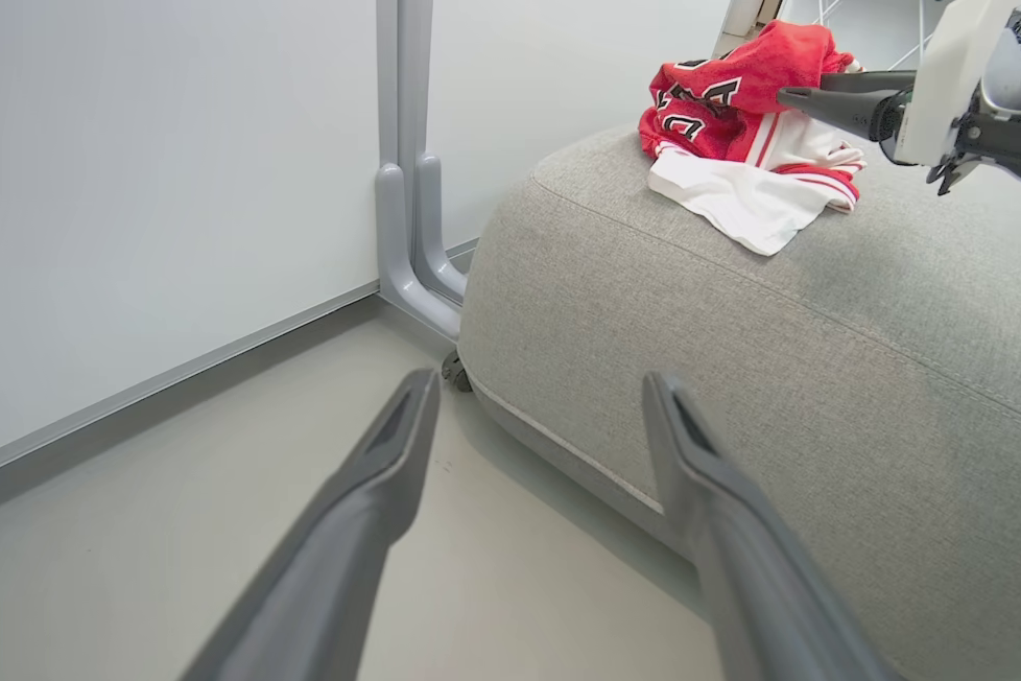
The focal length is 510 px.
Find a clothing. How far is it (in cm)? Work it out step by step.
Position in the image: (763, 147)
Opposite edges: (725, 55), (796, 232)
Apparent span = √((796 − 725)² + (232 − 55)²) = 191 px
Physical span ≈ 14.4 cm
Depth = focal length × physical span / apparent span = 510 × 14.4 / 191 = 38.5 cm
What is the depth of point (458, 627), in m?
0.456
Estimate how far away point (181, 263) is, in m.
0.486
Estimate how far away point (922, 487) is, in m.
0.318
